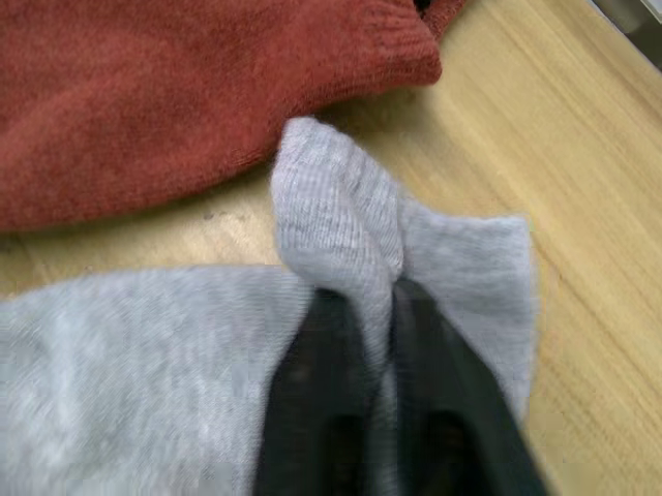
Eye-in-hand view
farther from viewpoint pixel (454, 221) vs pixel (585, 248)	pixel (585, 248)
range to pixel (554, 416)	11.0 cm
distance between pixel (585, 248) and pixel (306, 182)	10.2 cm
